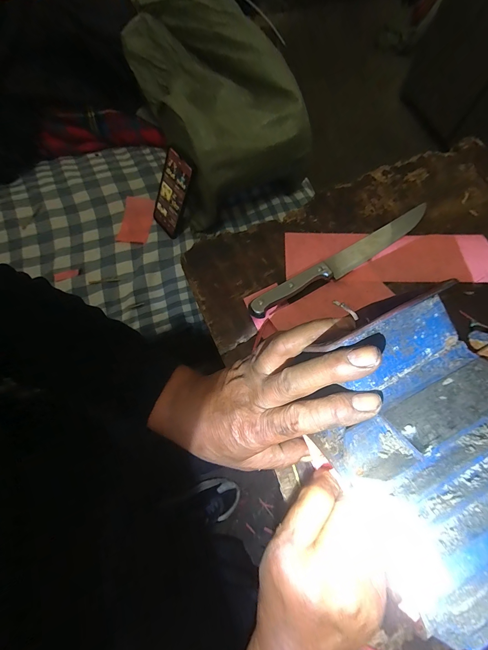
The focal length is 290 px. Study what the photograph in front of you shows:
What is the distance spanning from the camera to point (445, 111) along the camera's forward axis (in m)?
1.143

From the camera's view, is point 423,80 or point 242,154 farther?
point 423,80

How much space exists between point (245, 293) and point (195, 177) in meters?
0.291

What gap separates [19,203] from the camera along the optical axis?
2.147 ft

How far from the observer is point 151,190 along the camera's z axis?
0.653m

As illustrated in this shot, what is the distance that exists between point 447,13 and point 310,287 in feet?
4.589

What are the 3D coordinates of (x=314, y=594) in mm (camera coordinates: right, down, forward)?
(45, 173, 186)

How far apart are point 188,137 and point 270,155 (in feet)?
0.483

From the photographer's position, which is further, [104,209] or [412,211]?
[104,209]

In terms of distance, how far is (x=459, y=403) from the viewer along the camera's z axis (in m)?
0.174

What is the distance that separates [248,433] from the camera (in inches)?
8.61

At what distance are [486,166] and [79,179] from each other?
0.784 meters

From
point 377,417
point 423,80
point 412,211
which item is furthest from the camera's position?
point 423,80

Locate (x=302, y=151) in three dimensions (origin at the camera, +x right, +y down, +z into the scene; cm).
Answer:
(11.0, -32.5, 54.3)

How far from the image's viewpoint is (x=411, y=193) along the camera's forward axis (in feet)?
1.373

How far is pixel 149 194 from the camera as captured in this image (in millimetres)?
652

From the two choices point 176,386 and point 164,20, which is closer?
point 176,386

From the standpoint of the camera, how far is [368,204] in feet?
1.347

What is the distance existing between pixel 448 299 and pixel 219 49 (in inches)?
25.09

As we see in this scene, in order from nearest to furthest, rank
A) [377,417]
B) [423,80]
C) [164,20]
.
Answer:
1. [377,417]
2. [164,20]
3. [423,80]

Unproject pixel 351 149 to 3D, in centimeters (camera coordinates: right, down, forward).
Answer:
(47.3, -77.4, 127.7)

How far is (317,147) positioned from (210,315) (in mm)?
1257

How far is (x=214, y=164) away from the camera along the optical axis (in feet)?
1.633
